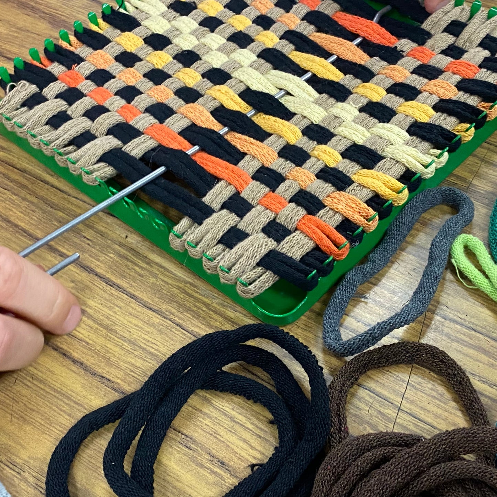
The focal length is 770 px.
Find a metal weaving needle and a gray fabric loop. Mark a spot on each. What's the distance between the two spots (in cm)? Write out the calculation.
Metal weaving needle: pixel (159, 172), depth ~ 37.1 cm
Gray fabric loop: pixel (382, 262), depth ~ 37.0 cm
Offset in the image plane ~ 11.6 cm
Depth offset = 37.1 - 37.0 = 0.1 cm
Total distance = sqrt(offset in the image plane**2 + depth offset**2) = sqrt(11.6**2 + 0.1**2) = 11.6 cm
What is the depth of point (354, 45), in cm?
42.0
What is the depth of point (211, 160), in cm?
37.4
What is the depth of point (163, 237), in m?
0.37
